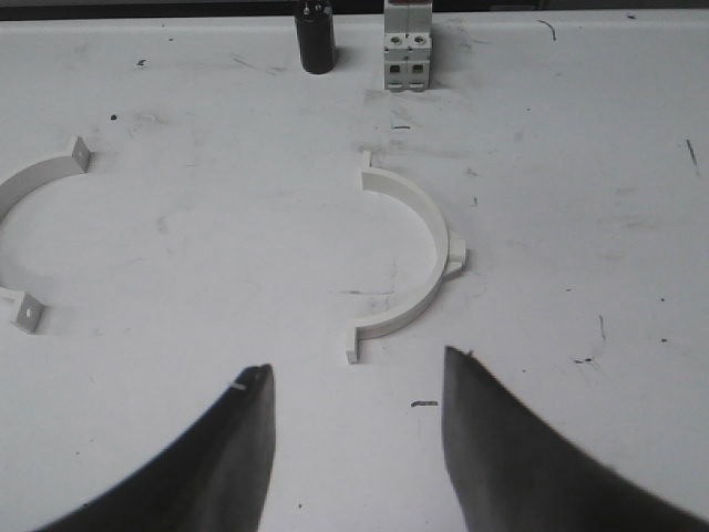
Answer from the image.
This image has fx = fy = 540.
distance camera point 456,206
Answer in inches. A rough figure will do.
From where the picture was taken, point 456,206 is about 15 in away.
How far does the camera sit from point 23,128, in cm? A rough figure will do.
From the lens, point 23,128 is about 45 cm away.
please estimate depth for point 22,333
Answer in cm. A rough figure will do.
From where the picture was taken, point 22,333 is about 36 cm away.
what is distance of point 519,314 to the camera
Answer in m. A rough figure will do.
Seen from the camera, point 519,314 lies at a depth of 0.34 m.
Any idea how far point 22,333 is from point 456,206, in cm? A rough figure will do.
The real-world distance between point 22,333 and point 456,206 is approximately 30 cm.
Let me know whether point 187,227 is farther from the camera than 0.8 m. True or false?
false
